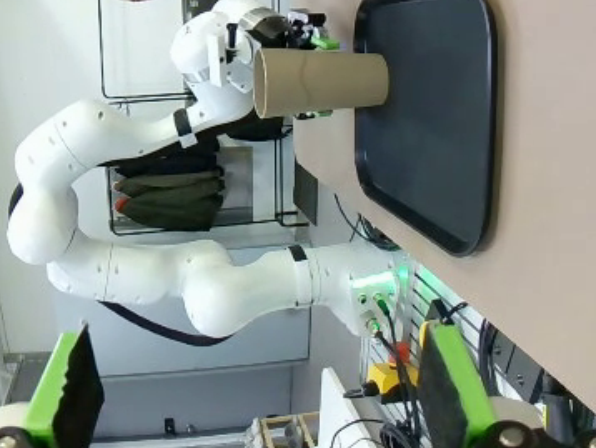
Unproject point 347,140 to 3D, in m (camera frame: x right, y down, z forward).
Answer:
(0.076, -0.125, 0.915)

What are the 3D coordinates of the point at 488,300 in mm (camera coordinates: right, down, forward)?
(188, 76, 576)

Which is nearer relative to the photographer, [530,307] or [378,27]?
[530,307]

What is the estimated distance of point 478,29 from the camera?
1.685 feet

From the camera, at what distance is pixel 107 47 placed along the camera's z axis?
403.7cm

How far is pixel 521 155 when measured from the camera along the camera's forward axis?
1.643 feet

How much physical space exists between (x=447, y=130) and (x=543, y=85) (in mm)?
156

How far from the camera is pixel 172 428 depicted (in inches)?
181.29

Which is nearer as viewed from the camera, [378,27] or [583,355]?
[583,355]

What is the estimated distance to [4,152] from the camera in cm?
413.8

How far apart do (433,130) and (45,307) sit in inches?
175.88

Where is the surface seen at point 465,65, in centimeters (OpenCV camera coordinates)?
(16.2, -14.7, 55.1)

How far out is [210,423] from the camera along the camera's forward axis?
15.200 feet

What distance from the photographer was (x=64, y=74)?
4.066 metres

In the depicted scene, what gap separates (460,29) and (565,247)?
229 mm

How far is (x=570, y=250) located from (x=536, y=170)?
0.073 m

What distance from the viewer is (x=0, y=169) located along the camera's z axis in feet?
13.659

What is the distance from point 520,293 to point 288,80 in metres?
0.338

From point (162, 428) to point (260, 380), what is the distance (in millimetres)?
893

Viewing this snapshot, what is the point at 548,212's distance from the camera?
0.474 meters
